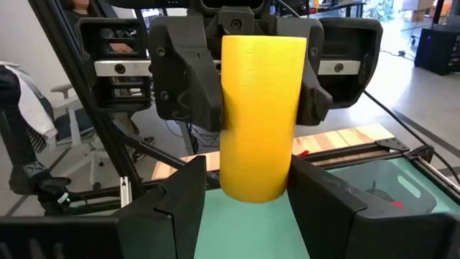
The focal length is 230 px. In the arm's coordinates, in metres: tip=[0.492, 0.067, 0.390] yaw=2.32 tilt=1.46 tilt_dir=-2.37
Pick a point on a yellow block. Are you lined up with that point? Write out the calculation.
Yellow block: pixel (262, 58)
Going straight down, the gripper lands: below the picture
Offset right in the picture ≈ 0.009 m
Offset up in the picture ≈ -0.017 m (as if seen from straight overhead; perspective puts the point's pixel above the landing spot)
Picture right, in the arm's axes = (cos(yaw), sin(yaw)) = (cos(2.32), sin(2.32)) = (-0.681, 0.732)
Picture up, in the arm's axes = (-sin(yaw), cos(yaw)) = (-0.732, -0.681)
Move = offset right × picture right + offset up × picture up = 0.009 × (-0.681, 0.732) + (-0.017) × (-0.732, -0.681) = (0.006, 0.018) m
Target = tip + move = (0.492, 0.067) + (0.006, 0.018) = (0.498, 0.085) m
Length of the move = √(0.006² + 0.018²) = 0.019 m
Lined up (within 0.02 m)? 0.019 < 0.02, so yes
